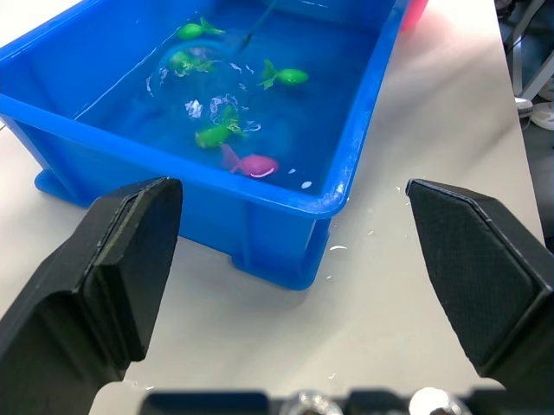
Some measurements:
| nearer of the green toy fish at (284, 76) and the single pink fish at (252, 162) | the single pink fish |
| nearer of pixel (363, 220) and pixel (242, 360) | pixel (242, 360) |
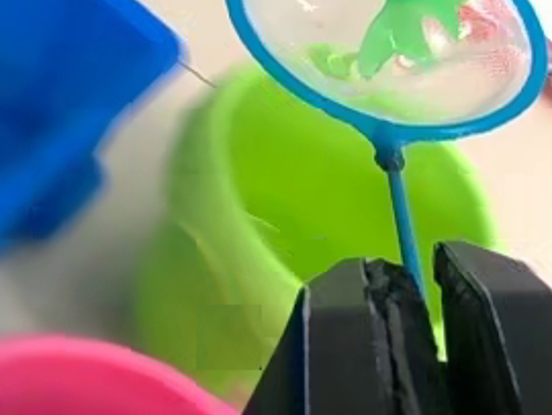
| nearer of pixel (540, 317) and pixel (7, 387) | pixel (540, 317) |
